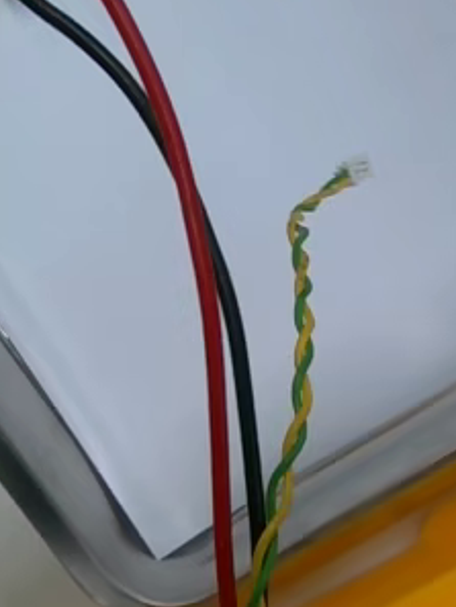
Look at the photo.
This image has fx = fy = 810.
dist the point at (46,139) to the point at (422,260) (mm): 132
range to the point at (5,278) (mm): 285
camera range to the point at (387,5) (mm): 267
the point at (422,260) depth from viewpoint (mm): 274
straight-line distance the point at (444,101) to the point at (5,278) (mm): 159
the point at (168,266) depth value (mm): 281
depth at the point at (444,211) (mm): 272
